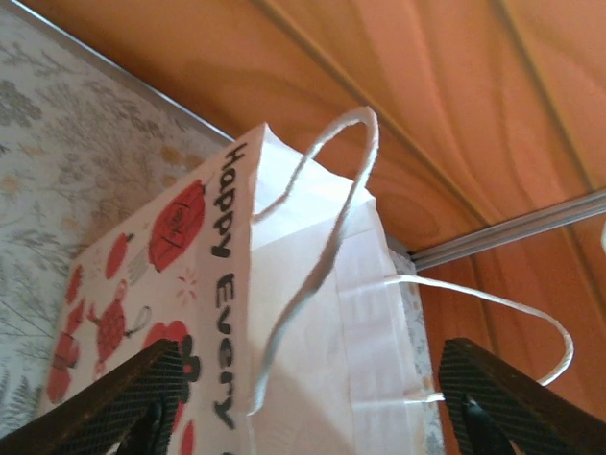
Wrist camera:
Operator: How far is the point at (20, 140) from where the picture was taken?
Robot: I'd estimate 35.7 cm.
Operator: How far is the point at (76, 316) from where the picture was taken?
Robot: I'd estimate 28.9 cm.
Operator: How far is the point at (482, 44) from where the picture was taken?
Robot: I'd estimate 48.0 cm.
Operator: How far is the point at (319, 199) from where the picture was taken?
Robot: I'd estimate 25.8 cm.
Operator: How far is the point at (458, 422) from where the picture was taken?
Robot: I'd estimate 8.7 cm.
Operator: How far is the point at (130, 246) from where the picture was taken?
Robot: I'd estimate 26.0 cm.
